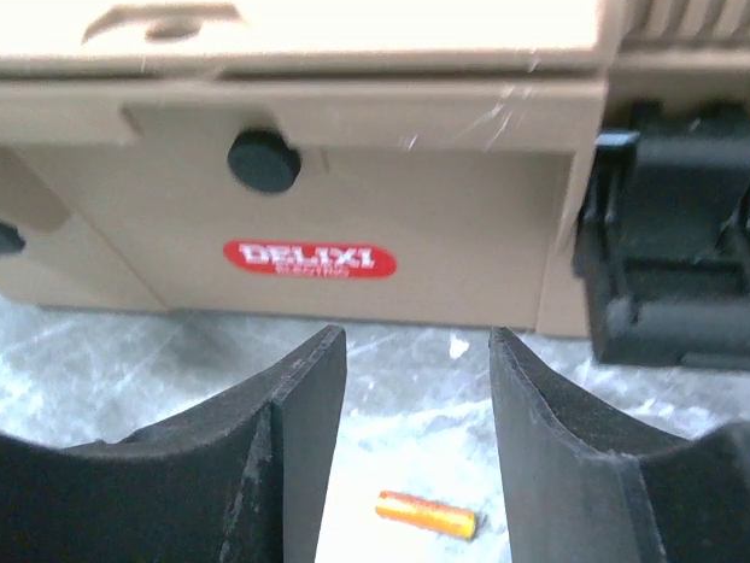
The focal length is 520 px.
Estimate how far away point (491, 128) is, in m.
0.129
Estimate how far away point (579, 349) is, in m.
0.270
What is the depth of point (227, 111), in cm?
15.7
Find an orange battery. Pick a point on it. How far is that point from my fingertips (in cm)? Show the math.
Where the fingertips would meet: at (414, 337), depth ≈ 14.9 cm
Orange battery: at (449, 520), depth ≈ 21.9 cm
Ahead = object depth − fingertip depth = 21.9 − 14.9 = 7.0 cm
Right of the fingertips ≈ 1.2 cm
Down from the fingertips ≈ 8.6 cm
Distance = √(ahead² + right² + down²) = √(7.0² + 1.2² + 8.6²) = 11.2 cm
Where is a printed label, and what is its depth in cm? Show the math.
Location: (274, 258)
Edges: (226, 256), (395, 262)
Apparent span = √((395 − 226)² + (262 − 256)²) = 169 px
Physical span ≈ 7.7 cm
Depth = focal length × physical span / apparent span = 520 × 7.7 / 169 = 23.7 cm
